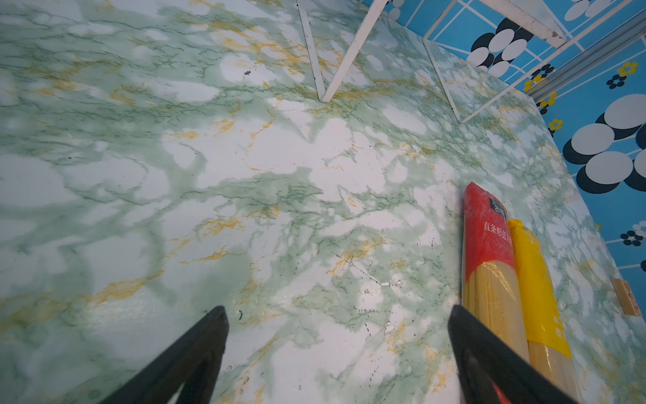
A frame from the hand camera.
### If you measured from the camera, would the spot at (518, 144) or the spot at (132, 301) be closer?
the spot at (132, 301)

### The spot at (423, 108): more than 0.9 meters from the lens or not?
no

### If I'm looking through this camera, how far away is the spot at (264, 379)?
0.161 meters

### The spot at (137, 261) and the spot at (228, 147): which of them is farther from the lens?
the spot at (228, 147)

### Using depth, how far is the spot at (423, 108) from the spot at (518, 144)?
0.283 meters

### The spot at (591, 119) is how far from the camera?
0.597 meters

### I'd like to know the distance between the spot at (132, 301) and the spot at (591, 119).
0.954 meters

